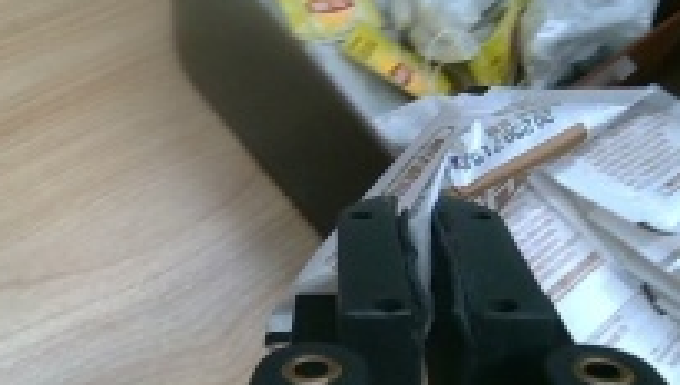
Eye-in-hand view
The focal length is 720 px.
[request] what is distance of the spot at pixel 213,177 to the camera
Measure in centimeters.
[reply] 21.6cm
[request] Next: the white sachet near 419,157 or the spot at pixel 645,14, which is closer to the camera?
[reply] the white sachet near 419,157
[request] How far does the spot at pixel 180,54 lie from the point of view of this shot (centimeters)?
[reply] 22.7cm
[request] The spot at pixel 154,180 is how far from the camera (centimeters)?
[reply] 21.3cm
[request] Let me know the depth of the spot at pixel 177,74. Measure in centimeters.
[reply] 23.2cm
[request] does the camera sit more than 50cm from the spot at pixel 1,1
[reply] no
